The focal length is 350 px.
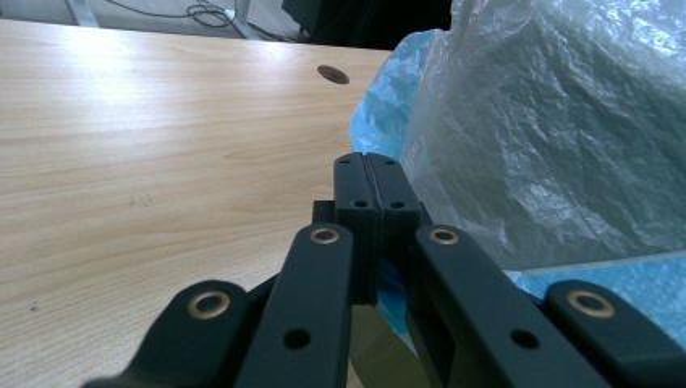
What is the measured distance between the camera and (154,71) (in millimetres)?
342

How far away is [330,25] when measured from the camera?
177.4 cm

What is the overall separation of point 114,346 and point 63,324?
0.027 m

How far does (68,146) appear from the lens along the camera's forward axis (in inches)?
9.64

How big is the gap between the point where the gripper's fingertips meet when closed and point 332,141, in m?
0.274

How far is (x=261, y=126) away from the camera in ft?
1.134

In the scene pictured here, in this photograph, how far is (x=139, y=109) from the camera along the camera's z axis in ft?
0.978

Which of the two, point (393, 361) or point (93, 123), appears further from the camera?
point (93, 123)

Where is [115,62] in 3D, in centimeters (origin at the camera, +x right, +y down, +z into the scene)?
(-21.5, -12.5, 33.0)

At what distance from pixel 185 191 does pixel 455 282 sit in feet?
0.777

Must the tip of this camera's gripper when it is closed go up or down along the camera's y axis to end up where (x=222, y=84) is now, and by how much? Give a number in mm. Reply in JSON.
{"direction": "up", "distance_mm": 111}

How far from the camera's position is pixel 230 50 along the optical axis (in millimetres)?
431

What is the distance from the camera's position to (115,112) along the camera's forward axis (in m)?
0.284

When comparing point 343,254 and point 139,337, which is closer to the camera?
point 343,254

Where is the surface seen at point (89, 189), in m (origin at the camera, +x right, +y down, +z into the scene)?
(-0.165, -0.003, 0.227)

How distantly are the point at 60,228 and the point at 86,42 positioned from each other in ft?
0.742

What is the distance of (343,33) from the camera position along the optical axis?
176.8 cm

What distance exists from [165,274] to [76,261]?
46mm

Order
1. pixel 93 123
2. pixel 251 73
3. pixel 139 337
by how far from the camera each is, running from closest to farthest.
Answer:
pixel 139 337 < pixel 93 123 < pixel 251 73

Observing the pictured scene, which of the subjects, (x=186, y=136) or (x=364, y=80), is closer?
(x=186, y=136)

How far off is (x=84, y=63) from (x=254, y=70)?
0.169 meters

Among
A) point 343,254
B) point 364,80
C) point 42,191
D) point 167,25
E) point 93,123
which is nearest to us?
point 343,254

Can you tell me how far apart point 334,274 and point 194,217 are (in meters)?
0.207

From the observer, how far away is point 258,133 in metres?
0.337

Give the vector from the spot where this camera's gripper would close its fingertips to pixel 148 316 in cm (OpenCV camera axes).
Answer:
(-11.0, 7.1, 8.1)

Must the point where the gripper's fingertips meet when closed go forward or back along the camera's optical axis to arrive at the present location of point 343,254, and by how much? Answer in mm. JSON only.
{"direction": "back", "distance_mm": 40}

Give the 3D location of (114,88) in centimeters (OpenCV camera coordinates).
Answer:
(-19.9, -9.2, 30.3)
